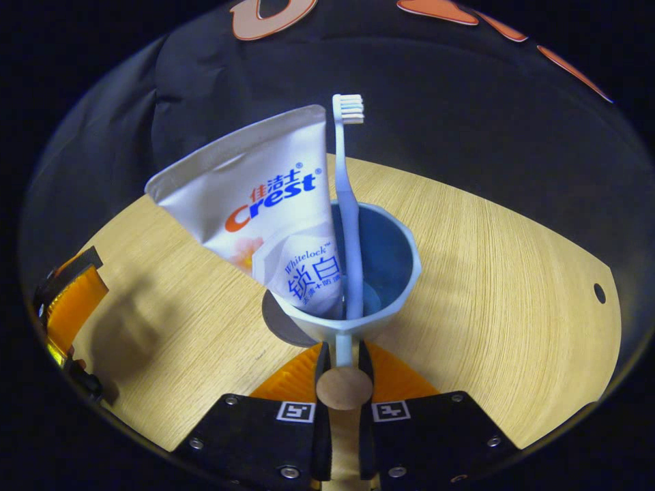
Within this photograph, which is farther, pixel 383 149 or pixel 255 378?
pixel 383 149

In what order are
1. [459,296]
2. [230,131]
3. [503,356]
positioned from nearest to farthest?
[503,356], [459,296], [230,131]

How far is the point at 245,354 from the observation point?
0.172 meters

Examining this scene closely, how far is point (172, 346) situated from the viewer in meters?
0.176

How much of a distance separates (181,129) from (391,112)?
1.914 ft

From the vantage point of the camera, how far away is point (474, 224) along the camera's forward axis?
0.922ft

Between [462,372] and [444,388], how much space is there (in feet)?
0.076

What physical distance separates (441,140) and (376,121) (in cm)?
11.9

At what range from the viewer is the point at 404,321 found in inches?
7.41

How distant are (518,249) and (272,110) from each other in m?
0.638

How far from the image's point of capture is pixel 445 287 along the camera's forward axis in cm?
20.9

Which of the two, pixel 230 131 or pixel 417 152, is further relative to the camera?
pixel 230 131

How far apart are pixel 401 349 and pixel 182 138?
0.771m

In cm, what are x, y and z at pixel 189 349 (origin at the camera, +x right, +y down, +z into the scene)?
(-14.4, 11.6, 17.4)

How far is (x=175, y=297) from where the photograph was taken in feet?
0.742

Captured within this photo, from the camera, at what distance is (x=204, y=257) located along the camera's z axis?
276 mm

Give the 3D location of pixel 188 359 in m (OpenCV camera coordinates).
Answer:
(-0.143, 0.125, 0.165)

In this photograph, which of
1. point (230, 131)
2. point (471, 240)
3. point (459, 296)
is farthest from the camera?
point (230, 131)

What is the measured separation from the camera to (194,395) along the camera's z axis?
0.439 ft

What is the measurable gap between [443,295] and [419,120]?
1.034ft

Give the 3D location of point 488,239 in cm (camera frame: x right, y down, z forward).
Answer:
(22.5, -1.7, 25.7)

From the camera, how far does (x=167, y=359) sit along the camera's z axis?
163mm
